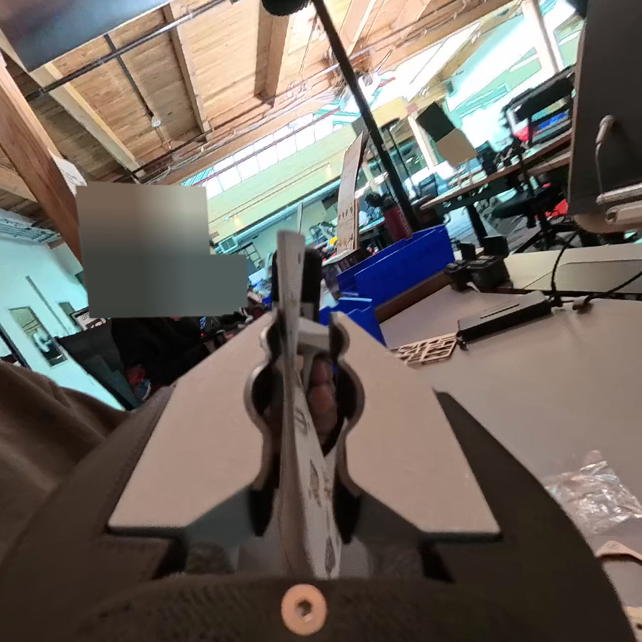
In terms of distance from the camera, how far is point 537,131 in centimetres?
318.8

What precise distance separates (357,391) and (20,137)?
235.4cm

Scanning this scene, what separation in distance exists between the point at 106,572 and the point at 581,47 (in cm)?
57.1

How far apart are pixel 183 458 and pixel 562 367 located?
468mm

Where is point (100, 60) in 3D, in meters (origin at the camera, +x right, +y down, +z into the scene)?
(-1.780, -2.064, 3.158)

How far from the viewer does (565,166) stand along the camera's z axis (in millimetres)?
2086

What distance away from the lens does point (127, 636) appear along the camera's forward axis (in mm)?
43

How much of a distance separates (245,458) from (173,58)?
5403 mm

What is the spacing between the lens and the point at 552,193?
8.692 ft

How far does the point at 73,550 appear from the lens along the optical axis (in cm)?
5.6

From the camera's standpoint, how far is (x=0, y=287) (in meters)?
4.160

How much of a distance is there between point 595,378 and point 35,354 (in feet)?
16.416

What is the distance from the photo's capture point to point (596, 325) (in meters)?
0.480

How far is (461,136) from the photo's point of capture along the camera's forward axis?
105.56 inches

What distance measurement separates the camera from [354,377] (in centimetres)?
9.8

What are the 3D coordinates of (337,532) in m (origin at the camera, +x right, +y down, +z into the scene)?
(0.007, 0.097, 0.165)

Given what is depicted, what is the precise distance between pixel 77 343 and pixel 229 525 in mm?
1484

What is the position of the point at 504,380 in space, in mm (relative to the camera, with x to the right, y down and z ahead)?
(219, 77, 462)
